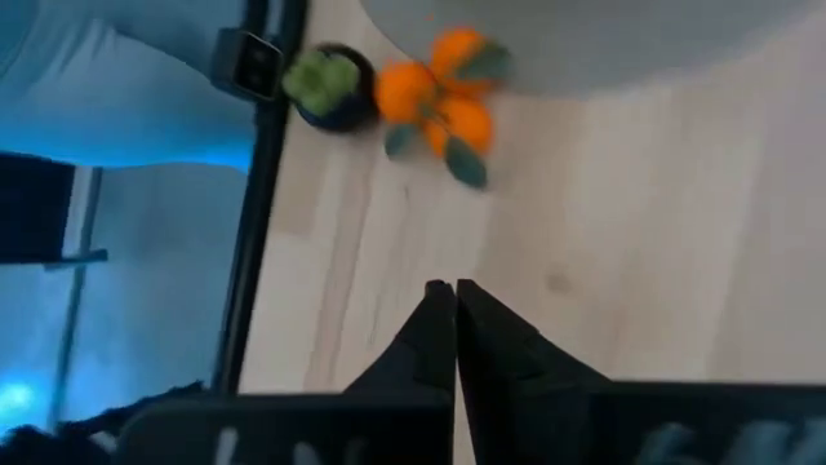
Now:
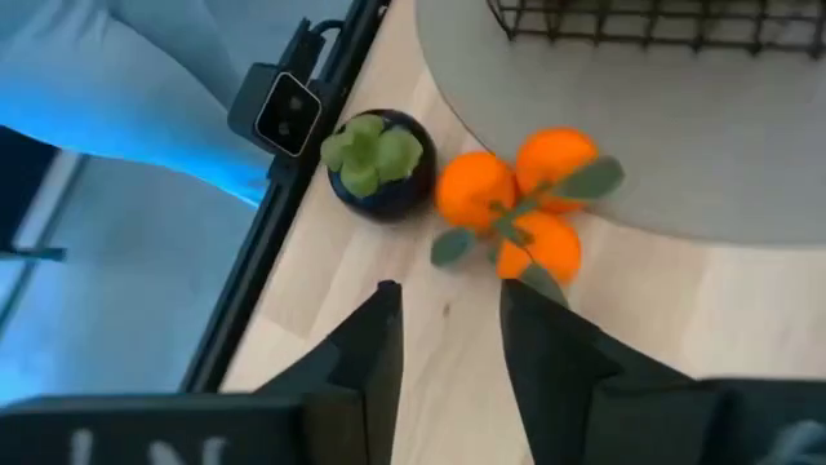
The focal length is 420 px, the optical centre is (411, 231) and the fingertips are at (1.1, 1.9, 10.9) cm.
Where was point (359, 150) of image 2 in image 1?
[309, 78]
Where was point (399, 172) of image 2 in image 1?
[344, 88]
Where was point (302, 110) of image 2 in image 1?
[267, 61]
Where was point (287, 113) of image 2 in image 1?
[255, 65]
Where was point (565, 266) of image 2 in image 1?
[480, 138]
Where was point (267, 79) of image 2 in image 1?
[234, 41]
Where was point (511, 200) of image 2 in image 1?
[432, 94]
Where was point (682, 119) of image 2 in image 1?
out of view
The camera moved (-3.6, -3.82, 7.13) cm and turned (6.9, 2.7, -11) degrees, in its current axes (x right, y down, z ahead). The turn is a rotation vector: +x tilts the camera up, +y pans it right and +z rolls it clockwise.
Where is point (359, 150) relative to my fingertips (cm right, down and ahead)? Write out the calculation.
In image 1: (309, 78)
Lens distortion: small
Corrected for the turn = (309, 78) rotated by (-6.9, -2.7, 11) degrees = (318, 114)
Disparity in x = 318 − 359 = -41 px
Pixels from centre = 318 − 411 = -93 px
Depth = (focal length × move right − pixels from centre × move ahead) ÷ disparity = (420 × (-3.6) − (-93) × 7.13) ÷ (-41) = (-1512 − (-663.09)) ÷ (-41) = -848.91 ÷ (-41) = 20.7 cm
Right of the camera = (x − centre x) × depth ÷ focal length = (359 − 411) × 20.7 ÷ 420 = -2.6 cm
Down from the camera = (y − centre y) × depth ÷ focal length = (150 − 231) × 20.7 ÷ 420 = -4.0 cm
From the fingertips = (right, down, depth) − fingertips = (-2.6, -4.0, 20.7) − (1.1, 1.9, 10.9) = (-3.7, -5.9, 9.8) cm
If I closed now, would that point be between the fingertips? no
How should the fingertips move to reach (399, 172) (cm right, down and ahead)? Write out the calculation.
In image 1: (344, 88)
Lens distortion: small
Corrected for the turn = (344, 88) rotated by (-6.9, -2.7, 11) degrees = (349, 130)
Disparity in x = 349 − 399 = -50 px
Pixels from centre = 349 − 411 = -62 px
Depth = (focal length × move right − pixels from centre × move ahead) ÷ disparity = (420 × (-3.6) − (-62) × 7.13) ÷ (-50) = (-1512 − (-442.06)) ÷ (-50) = -1069.94 ÷ (-50) = 21.4 cm
Right of the camera = (x − centre x) × depth ÷ focal length = (399 − 411) × 21.4 ÷ 420 = -0.6 cm
Down from the camera = (y − centre y) × depth ÷ focal length = (172 − 231) × 21.4 ÷ 420 = -3.0 cm
From the fingertips = (right, down, depth) − fingertips = (-0.6, -3.0, 21.4) − (1.1, 1.9, 10.9) = (-1.7, -4.9, 10.5) cm
If I closed now, would that point be between the fingertips? no
